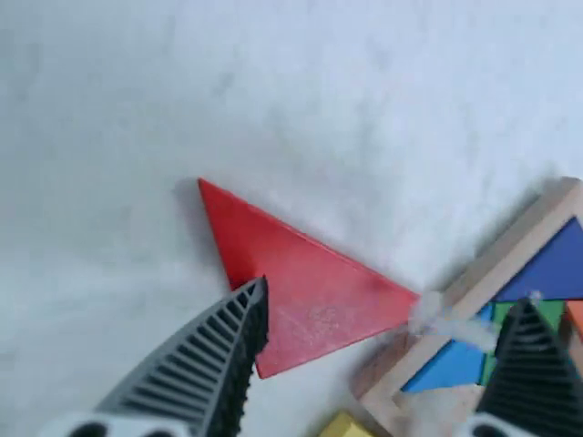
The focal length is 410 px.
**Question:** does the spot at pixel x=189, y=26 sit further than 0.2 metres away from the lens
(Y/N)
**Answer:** N.

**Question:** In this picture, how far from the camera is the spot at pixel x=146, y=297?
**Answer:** It's roughly 13.1 centimetres from the lens.

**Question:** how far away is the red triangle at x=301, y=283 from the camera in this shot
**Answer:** Its depth is about 13.6 centimetres.

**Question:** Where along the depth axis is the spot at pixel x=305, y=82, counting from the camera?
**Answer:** Around 13.5 centimetres.

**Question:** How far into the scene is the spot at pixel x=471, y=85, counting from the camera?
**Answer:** 15.5 centimetres.

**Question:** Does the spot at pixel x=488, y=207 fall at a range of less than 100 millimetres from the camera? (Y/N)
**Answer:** N.

